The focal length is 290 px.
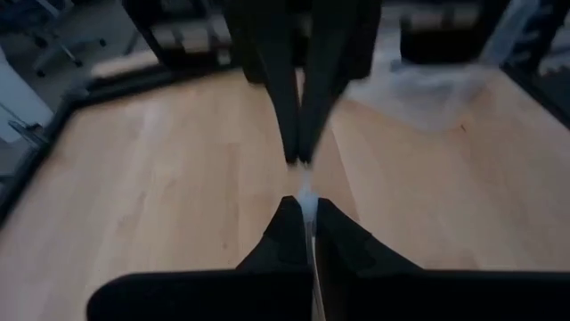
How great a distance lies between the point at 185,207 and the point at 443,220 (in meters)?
0.288

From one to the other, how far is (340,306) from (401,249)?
0.225m

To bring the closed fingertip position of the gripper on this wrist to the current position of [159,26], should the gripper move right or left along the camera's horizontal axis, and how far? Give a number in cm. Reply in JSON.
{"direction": "left", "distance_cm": 7.9}

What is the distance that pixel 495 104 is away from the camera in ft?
1.176

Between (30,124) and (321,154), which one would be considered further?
(30,124)

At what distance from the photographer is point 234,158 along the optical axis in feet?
1.285

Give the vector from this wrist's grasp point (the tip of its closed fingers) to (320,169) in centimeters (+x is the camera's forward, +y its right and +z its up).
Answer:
(24.0, 3.0, 1.1)

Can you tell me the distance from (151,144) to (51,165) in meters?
0.178

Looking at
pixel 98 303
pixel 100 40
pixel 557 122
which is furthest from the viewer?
pixel 100 40

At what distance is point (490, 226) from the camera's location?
266 millimetres

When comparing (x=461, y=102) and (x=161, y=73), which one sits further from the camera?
(x=161, y=73)

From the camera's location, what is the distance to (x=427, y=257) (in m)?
0.261

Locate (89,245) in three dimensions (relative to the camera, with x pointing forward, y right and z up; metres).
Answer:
(0.345, -0.239, -0.100)

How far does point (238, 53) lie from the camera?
154mm

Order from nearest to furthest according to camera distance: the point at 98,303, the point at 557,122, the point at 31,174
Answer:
the point at 98,303
the point at 557,122
the point at 31,174

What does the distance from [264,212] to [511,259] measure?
23.4 centimetres

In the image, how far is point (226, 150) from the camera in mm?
406

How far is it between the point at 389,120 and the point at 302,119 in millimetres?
297

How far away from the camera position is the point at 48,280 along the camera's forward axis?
325 millimetres

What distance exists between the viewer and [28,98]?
2048 mm

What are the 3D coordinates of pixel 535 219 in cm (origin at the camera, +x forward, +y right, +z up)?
(26.2, 22.9, -5.2)

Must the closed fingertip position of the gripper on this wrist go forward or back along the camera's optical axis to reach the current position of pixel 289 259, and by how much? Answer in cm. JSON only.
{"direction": "back", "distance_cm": 4.7}

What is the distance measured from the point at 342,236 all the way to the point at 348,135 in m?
0.314

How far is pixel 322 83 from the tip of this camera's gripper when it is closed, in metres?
0.052

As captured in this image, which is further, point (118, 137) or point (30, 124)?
point (30, 124)

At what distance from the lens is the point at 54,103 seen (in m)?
2.330

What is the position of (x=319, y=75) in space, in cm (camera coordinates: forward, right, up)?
(11.8, 1.3, 3.6)
